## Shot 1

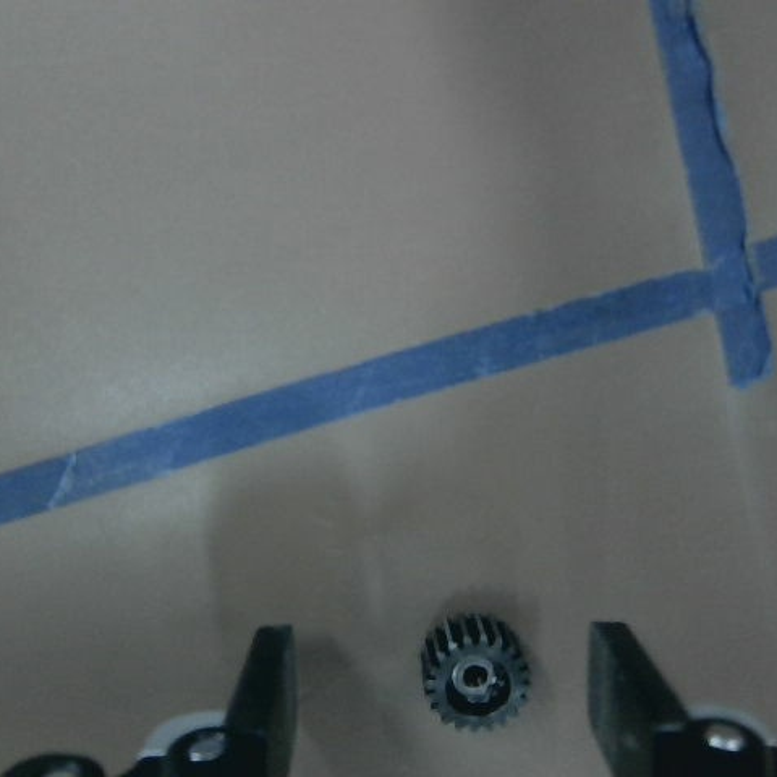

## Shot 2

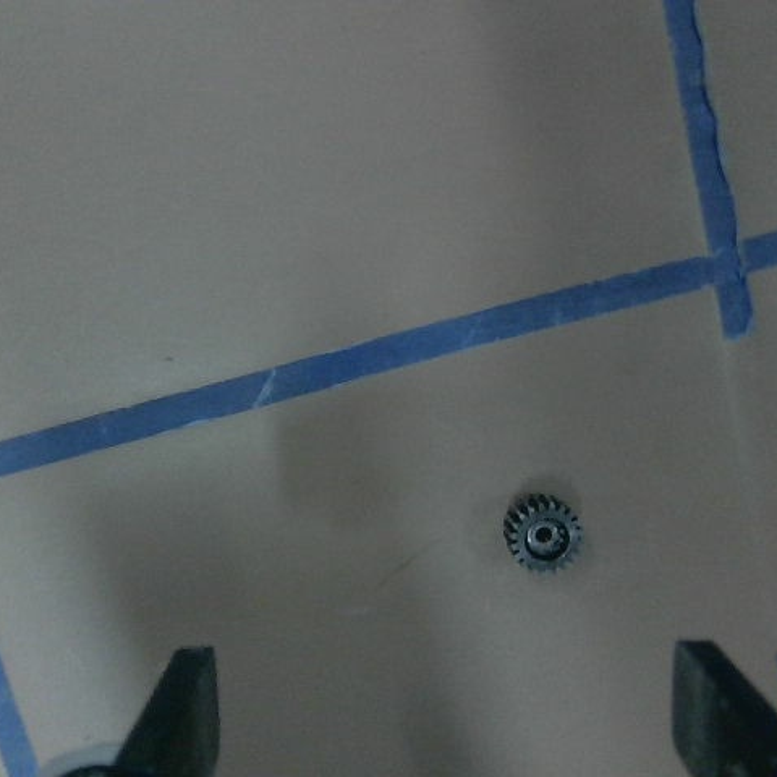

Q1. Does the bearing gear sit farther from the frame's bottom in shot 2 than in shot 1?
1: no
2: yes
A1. 2

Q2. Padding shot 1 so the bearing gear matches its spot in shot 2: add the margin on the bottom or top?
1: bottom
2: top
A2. 1

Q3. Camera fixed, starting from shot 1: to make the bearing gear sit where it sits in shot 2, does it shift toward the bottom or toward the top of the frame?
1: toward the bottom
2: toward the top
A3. 2

